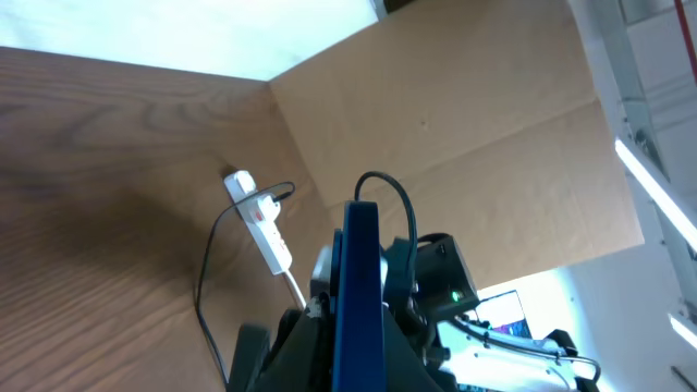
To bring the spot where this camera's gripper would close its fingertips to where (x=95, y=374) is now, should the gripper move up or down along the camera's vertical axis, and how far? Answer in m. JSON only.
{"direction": "down", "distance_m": 0.133}

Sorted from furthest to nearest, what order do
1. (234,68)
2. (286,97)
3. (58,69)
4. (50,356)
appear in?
(286,97)
(234,68)
(58,69)
(50,356)

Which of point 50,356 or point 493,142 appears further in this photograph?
point 493,142

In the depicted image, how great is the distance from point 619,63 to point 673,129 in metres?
0.66

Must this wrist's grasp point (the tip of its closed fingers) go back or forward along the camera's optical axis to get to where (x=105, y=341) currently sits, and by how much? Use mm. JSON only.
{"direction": "forward", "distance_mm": 252}

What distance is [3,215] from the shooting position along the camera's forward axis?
0.31 metres

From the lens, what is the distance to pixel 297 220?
2.830ft

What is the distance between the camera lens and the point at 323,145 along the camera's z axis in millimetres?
1018

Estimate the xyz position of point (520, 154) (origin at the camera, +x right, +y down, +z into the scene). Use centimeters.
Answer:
(43.2, -10.8, 90.4)

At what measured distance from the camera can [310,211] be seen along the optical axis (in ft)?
3.17

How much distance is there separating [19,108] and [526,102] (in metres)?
0.94

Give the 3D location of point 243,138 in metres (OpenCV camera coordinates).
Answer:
(-0.235, -0.125, 0.769)

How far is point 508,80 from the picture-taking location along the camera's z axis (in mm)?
867

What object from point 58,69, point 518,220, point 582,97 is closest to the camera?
point 58,69

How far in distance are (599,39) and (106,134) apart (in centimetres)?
373.4

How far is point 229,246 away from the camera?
587mm

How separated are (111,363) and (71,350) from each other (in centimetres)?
4.1

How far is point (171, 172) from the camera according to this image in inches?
20.63

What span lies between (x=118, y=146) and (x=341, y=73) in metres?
0.64

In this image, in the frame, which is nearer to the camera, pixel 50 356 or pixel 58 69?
pixel 50 356

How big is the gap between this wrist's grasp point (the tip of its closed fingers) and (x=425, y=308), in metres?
0.21

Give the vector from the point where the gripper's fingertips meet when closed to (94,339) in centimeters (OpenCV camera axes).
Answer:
(-24.9, 10.5, 24.5)

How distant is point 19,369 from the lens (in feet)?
0.92

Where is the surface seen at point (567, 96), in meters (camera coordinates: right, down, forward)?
(0.522, -0.241, 0.846)

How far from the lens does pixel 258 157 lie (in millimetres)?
801

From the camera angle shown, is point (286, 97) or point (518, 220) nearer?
point (518, 220)

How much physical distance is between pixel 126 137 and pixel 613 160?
102.0 cm
